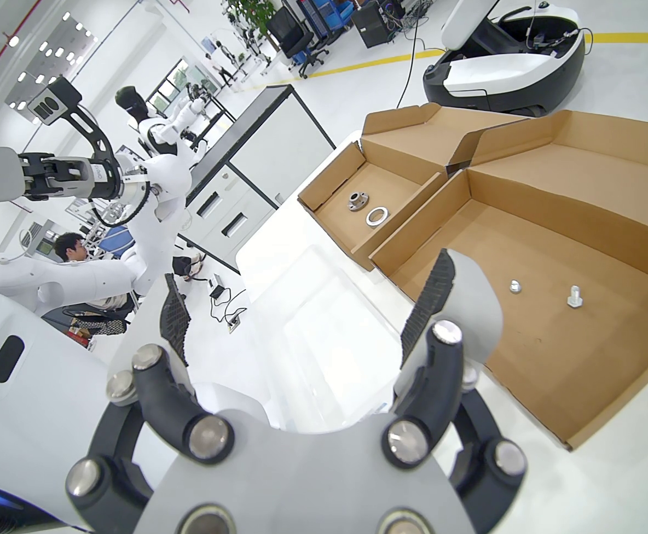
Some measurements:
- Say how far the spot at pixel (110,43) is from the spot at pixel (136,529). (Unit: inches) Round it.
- They're about 280in apart.
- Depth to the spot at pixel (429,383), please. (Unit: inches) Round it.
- The camera is 3in from the spot at pixel (429,383).
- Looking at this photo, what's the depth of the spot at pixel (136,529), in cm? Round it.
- Its depth is about 4cm.
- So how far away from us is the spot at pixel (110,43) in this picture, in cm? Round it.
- Roughly 424cm from the viewpoint.
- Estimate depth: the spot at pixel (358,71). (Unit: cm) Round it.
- Maybe 305cm.
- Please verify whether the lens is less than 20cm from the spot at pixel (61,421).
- nope
